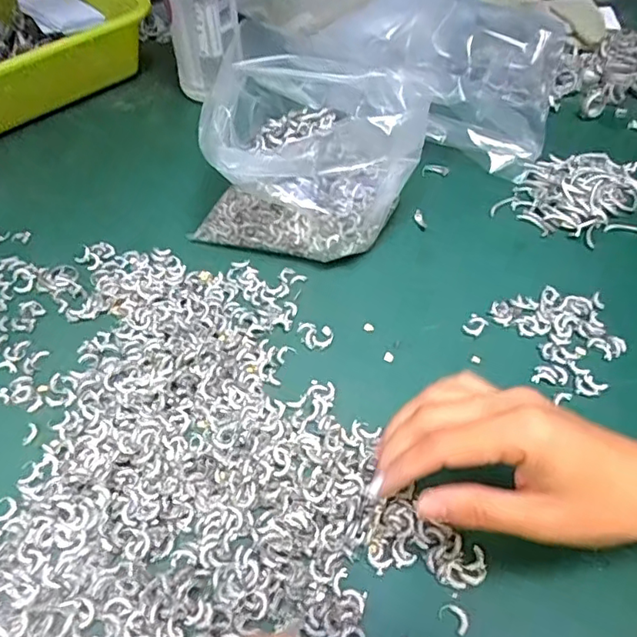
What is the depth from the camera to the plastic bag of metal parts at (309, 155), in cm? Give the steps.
Edges: (310, 42), (236, 246)
Actual size across the view ≈ 16.4 cm
Apparent size = √((310 − 236)² + (246 − 42)²) = 217 px
Focal length ≈ 580 px
Depth = focal length × actual size ÷ apparent size = 580 × 16.4 ÷ 217 = 43.8 cm
